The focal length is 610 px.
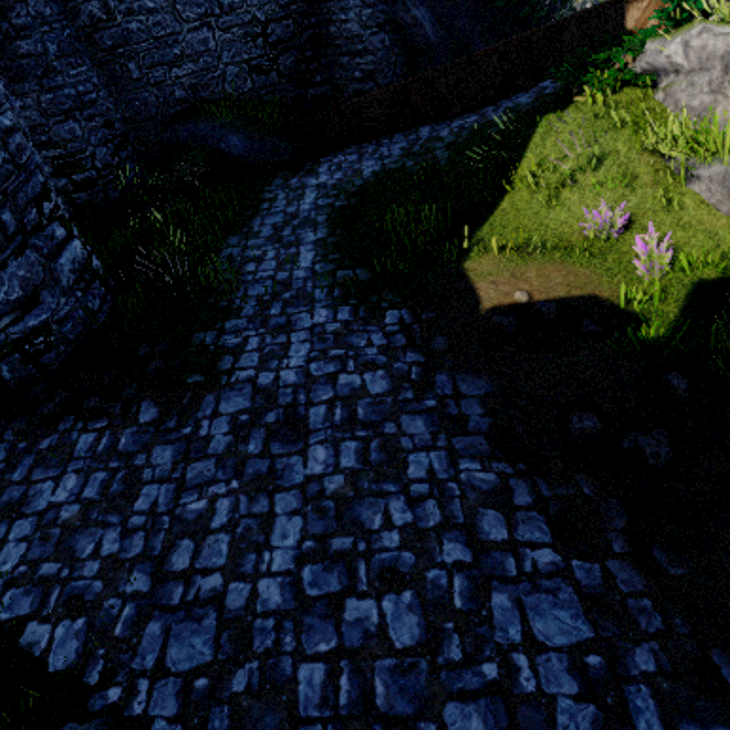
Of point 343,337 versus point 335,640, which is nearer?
point 335,640

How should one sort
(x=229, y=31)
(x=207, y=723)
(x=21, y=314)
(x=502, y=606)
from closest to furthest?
(x=207, y=723), (x=502, y=606), (x=21, y=314), (x=229, y=31)

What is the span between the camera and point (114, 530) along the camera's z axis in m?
5.99

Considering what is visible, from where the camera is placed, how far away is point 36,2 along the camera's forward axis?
11.4 metres

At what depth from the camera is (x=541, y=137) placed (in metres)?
10.7

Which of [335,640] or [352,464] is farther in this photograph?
[352,464]

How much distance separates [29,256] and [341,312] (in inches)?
182

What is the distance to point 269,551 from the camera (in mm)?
5571

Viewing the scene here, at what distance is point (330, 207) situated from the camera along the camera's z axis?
11.6 meters

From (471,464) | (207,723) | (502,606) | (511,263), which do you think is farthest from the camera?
(511,263)

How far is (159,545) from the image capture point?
5814 mm

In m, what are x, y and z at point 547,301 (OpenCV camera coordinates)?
(2.34, -0.88, 8.24)

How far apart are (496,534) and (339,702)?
1805mm

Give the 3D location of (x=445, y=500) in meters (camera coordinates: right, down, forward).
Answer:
(0.68, 1.16, 5.77)

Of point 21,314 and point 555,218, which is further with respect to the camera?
point 555,218

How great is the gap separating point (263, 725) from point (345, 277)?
579 cm

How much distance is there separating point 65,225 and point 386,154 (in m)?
7.22

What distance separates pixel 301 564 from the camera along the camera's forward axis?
546 cm

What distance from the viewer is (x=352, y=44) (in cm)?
1549

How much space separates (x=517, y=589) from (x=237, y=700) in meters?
2.22

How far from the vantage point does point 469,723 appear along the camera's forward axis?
4.43m

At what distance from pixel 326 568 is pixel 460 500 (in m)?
1.32

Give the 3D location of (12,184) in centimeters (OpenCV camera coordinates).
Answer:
(-499, -254, 774)
